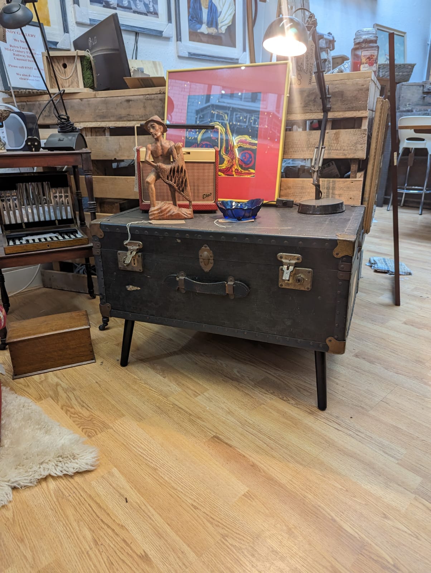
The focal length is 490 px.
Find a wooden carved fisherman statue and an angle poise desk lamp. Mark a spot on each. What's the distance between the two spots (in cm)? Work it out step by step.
Wooden carved fisherman statue: pixel (166, 172), depth: about 169.8 cm
Angle poise desk lamp: pixel (295, 46), depth: about 168.0 cm
Gap in the image plane: about 61.5 cm
Depth gap = 169.8 - 168.0 = 1.8 cm
Distance = sqrt(gap in the image plane^2 + depth gap^2) = sqrt(61.5^2 + 1.8^2) = 61.5 cm
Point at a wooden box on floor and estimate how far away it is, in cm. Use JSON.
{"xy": [49, 343], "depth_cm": 178.9}
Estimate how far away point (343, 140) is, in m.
1.908
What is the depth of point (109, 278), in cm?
172.4
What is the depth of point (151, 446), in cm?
147.3
